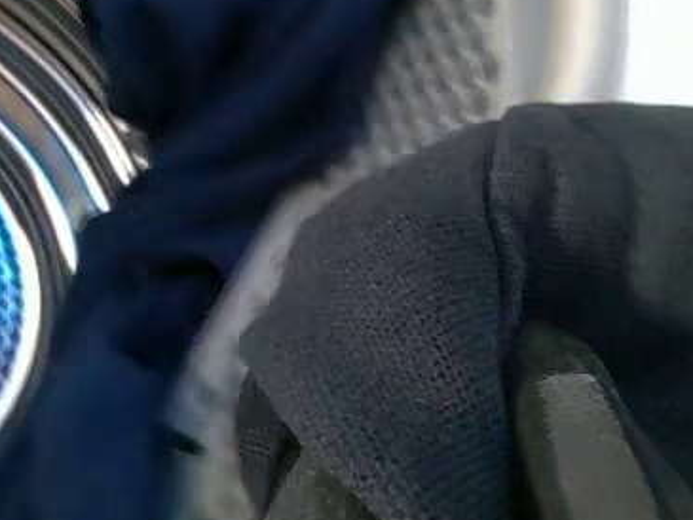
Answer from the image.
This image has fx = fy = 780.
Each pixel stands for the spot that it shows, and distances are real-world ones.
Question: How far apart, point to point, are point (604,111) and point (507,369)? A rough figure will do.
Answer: 4 centimeters

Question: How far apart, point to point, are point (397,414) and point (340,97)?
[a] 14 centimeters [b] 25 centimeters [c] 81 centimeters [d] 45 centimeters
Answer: a

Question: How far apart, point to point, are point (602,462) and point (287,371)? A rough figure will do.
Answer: 3 centimeters

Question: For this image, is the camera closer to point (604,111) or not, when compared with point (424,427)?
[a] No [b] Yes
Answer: a

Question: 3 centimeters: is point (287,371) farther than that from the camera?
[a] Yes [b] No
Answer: a

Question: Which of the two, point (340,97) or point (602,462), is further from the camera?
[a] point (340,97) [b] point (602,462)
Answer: a

